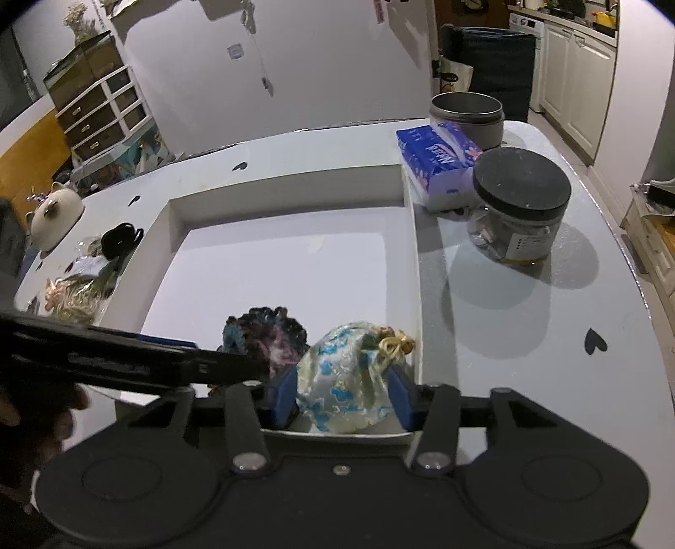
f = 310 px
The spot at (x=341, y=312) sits twenty-eight centimetres from the camera.
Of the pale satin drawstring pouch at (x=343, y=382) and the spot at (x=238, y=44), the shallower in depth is the pale satin drawstring pouch at (x=343, y=382).
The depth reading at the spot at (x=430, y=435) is six centimetres.
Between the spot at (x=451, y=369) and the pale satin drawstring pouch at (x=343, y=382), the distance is eleven centimetres.
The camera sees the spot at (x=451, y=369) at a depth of twenty-three centimetres.
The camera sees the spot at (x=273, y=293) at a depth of thirty-one centimetres.
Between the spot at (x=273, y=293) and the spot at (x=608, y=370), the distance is thirty-three centimetres.
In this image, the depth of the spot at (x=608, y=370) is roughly twenty centimetres.
